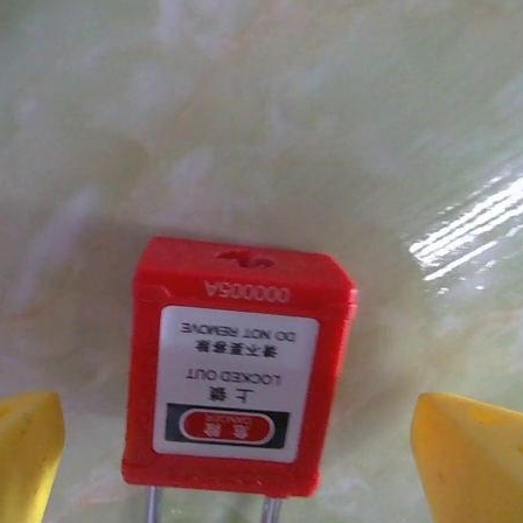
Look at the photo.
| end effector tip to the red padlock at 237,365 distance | 1.6 centimetres. |
